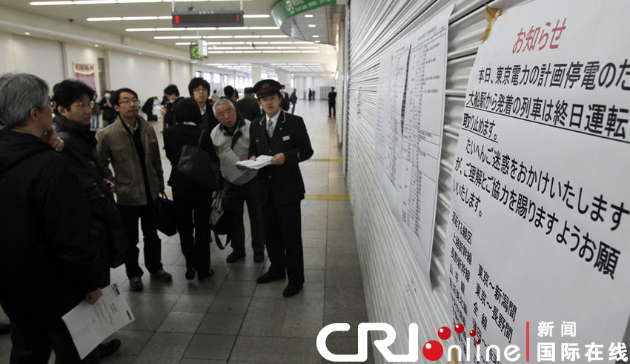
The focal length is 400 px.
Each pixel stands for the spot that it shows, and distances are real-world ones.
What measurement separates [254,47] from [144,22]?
8.06 meters

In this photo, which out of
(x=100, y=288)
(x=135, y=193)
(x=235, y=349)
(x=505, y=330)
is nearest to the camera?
(x=505, y=330)

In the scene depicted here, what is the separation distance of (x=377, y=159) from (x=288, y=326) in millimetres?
1532

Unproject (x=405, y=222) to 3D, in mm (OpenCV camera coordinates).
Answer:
(366, 161, 1601)

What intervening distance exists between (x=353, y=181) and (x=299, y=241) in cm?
201

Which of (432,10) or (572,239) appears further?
(432,10)

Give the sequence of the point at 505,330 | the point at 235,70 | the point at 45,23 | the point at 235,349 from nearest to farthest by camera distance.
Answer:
1. the point at 505,330
2. the point at 235,349
3. the point at 45,23
4. the point at 235,70

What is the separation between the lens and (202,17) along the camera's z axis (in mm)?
8828

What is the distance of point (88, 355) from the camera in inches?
83.7

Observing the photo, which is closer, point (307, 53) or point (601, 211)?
point (601, 211)

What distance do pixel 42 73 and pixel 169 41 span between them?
7.27 meters

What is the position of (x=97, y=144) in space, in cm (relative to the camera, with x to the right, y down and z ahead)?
(-181, -31, 331)

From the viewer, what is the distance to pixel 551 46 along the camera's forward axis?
580 mm

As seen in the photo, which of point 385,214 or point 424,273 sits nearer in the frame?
point 424,273

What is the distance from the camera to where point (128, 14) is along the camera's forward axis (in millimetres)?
14453

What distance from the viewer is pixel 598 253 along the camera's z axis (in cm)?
46

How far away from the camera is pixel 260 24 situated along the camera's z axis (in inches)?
631

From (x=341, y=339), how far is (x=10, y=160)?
2.33 metres

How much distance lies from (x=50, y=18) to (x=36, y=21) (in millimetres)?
710

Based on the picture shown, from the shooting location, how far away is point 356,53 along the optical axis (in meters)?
5.05

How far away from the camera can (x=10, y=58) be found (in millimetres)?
14477

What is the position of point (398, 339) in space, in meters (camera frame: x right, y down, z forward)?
(0.40, 0.75, 1.88)

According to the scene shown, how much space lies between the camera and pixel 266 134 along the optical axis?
3494 millimetres
